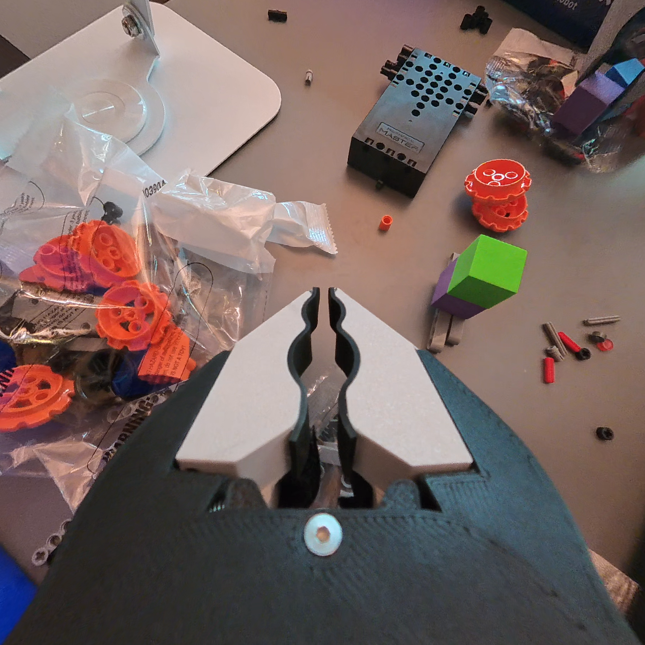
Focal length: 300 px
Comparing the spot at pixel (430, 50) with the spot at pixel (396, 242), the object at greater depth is the spot at pixel (430, 50).
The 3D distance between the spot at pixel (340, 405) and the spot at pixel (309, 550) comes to 3.3 cm.
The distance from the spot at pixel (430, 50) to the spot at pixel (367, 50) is 5.7 cm.
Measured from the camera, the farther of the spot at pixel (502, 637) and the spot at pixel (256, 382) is the spot at pixel (256, 382).
